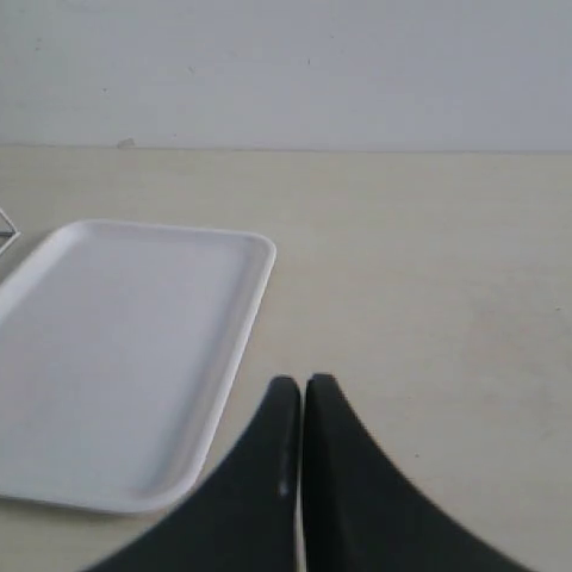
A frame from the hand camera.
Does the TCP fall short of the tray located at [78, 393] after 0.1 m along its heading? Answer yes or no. yes
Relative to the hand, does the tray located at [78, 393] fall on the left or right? My answer: left.
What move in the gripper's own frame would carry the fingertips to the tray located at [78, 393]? It's 0.137 m left, 0.128 m down and 0.208 m forward.
